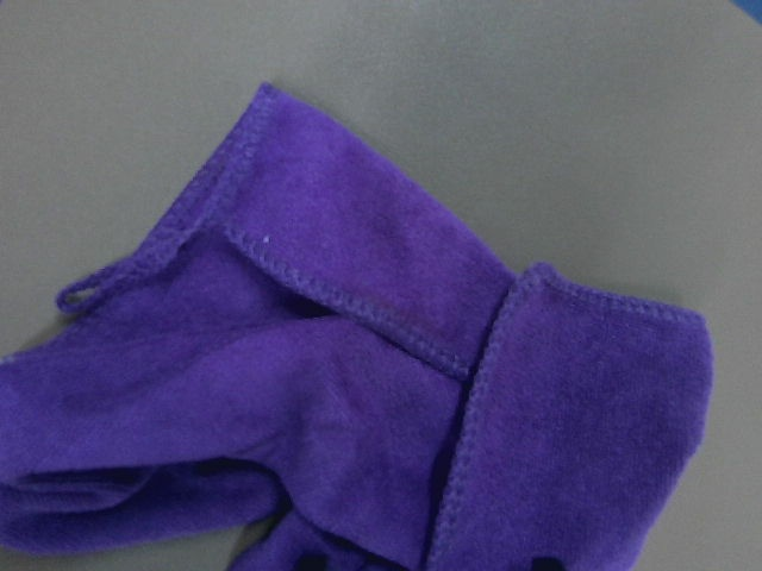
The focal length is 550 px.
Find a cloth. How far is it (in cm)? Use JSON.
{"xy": [311, 351], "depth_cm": 14.6}
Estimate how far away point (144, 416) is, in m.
0.131
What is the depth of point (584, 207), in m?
0.193
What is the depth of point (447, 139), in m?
0.182
